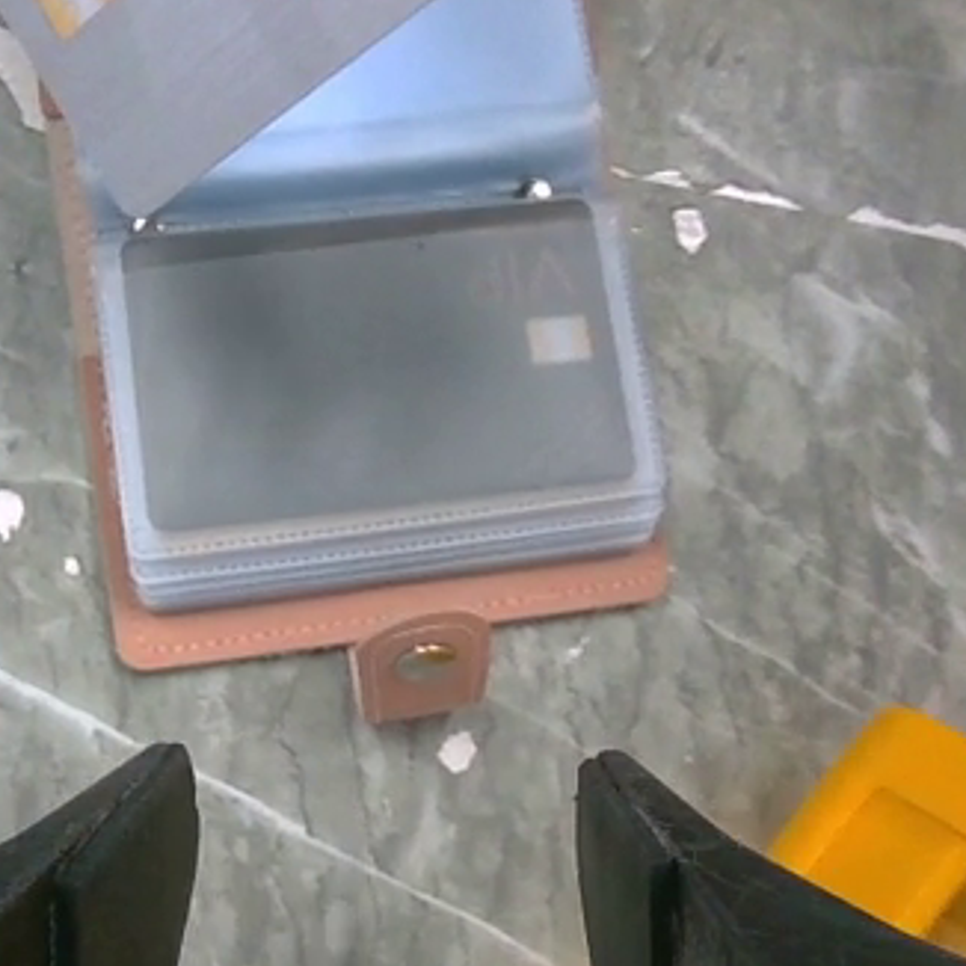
Q1. Need the left-right offset of the held card located at (229, 34) wrt the fingertips. (Unit: millimeters) Answer in a sentence.
A1. The side-to-side move that centers the gripper on the held card located at (229, 34) is 20 millimeters left.

Q2. Is the holder located at (202, 632) further left than the gripper is? Return a boolean.
A2. true

Q3. how far ahead of the gripper tips is the held card located at (229, 34) along its axis
(Unit: millimeters) Answer in a sentence.
A3. The forward offset of the held card located at (229, 34) from the gripper's fingertips along the gripper's pointing direction is 57 millimeters.

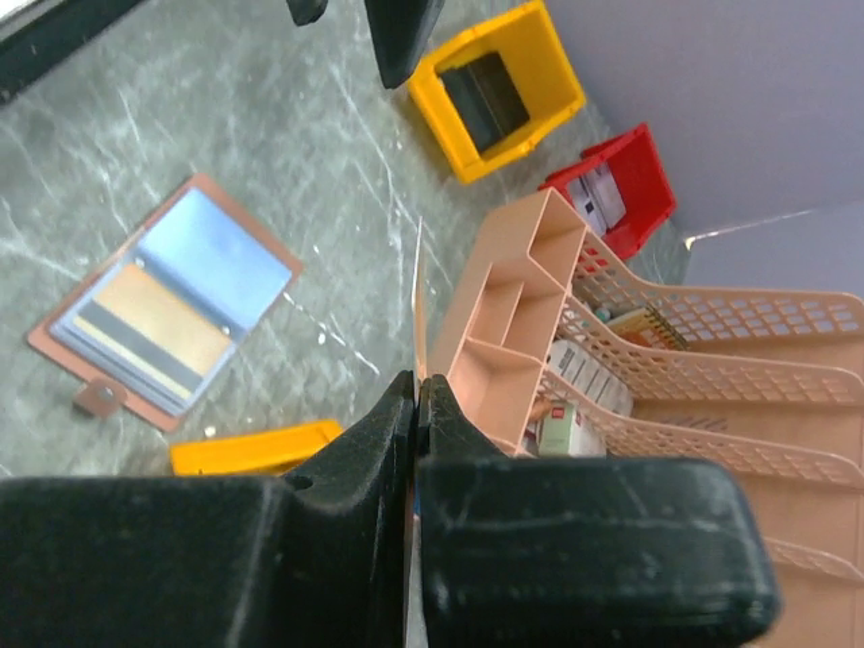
Q4. Need the left-right offset of the striped card located at (146, 335) wrt the fingertips. (Unit: millimeters) Answer in a sentence.
A4. The side-to-side move that centers the gripper on the striped card located at (146, 335) is 192 millimeters left.

Q5. how far ahead of the gripper tips is the striped card located at (146, 335) along its axis
(Unit: millimeters) Answer in a sentence.
A5. The forward offset of the striped card located at (146, 335) from the gripper's fingertips along the gripper's pointing direction is 131 millimeters.

